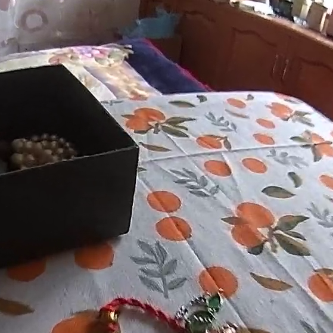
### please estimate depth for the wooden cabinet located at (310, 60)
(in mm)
1337 mm

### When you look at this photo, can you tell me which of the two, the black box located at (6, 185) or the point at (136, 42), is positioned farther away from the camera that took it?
the point at (136, 42)

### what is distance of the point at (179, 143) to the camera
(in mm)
293 mm

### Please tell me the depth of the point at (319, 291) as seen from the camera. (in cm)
19.0 cm

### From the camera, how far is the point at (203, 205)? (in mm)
233 mm

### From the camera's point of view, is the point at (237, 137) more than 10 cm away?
yes

